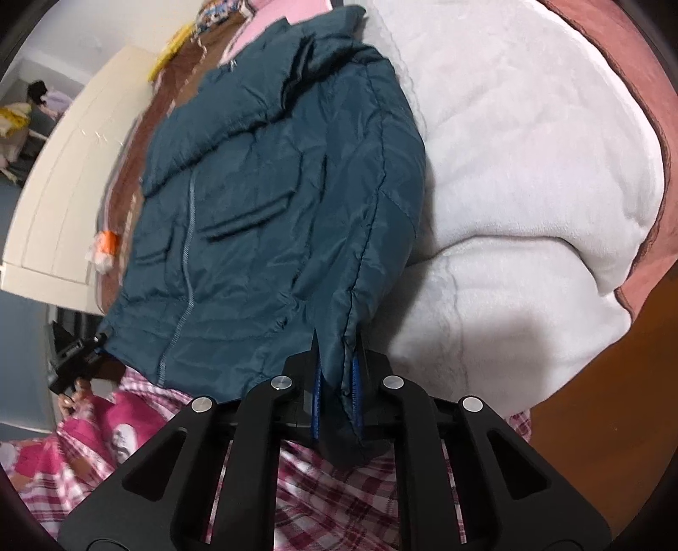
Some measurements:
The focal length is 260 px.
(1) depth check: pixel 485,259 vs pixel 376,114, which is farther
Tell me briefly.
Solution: Pixel 376,114 is the more distant one.
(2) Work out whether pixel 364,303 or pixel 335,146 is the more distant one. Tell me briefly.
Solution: Pixel 335,146 sits farther back.
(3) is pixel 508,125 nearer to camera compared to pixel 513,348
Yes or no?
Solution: No
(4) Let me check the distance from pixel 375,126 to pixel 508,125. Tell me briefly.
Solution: Looks like 0.106 metres.
